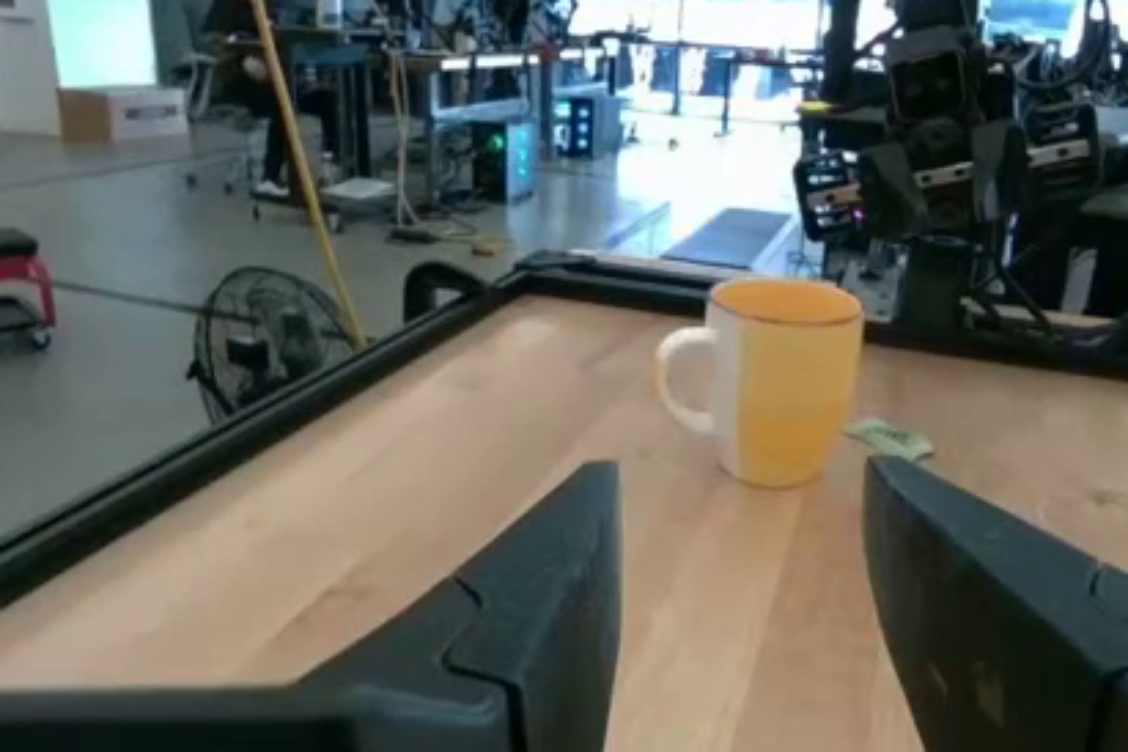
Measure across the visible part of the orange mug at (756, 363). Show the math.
Physical size ≈ 12.0 cm
Edge pixels: (740, 479), (769, 278)
Size in pixels = sqrt((769 - 740)^2 + (479 - 278)^2) = 203 px
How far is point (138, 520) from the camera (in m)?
0.429
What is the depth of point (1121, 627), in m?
0.064
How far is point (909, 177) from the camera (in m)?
0.531
